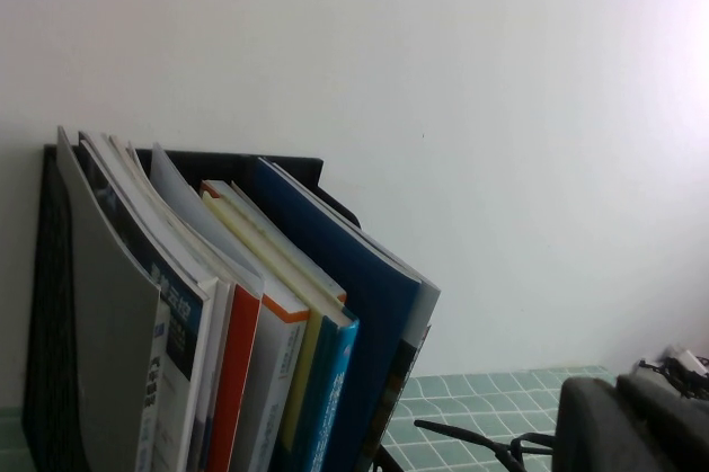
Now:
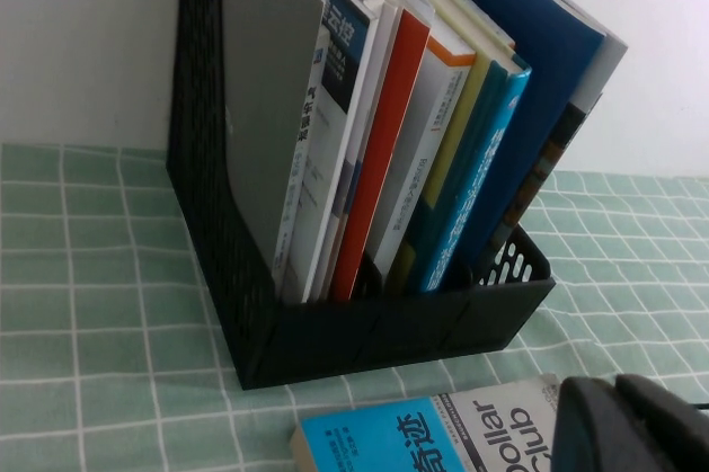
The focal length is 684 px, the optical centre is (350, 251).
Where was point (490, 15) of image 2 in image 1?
[326, 266]
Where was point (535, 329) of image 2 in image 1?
out of view
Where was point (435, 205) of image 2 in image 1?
[292, 448]
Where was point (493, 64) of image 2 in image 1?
[324, 319]
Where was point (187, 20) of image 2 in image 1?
[42, 285]
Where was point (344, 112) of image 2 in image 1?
[187, 379]
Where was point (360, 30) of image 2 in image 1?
[195, 309]
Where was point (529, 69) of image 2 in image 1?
[357, 320]
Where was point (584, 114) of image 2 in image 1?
[415, 348]
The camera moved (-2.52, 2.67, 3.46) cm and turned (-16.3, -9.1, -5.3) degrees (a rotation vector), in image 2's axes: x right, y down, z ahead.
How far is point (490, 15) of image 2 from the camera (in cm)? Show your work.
Same point in image 1: (326, 266)
Lens distortion: small
With the camera's turn undone = (326, 266) rotated by (16.3, 9.1, 5.3) degrees = (445, 69)
Shift in y = 69 - 15 = 54 px
Pixels from centre = 69 - 251 = -182 px
Depth = (focal length * move down - pixels from centre * move ahead) / shift = (684 * 2.67 - (-182) * 3.46) / 54 = (1826.28 - (-629.72)) / 54 = 2456 / 54 = 45.5 cm
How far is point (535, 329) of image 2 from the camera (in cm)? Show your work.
Same point in image 1: out of view, so can't triangulate
Depth: about 66.6 cm
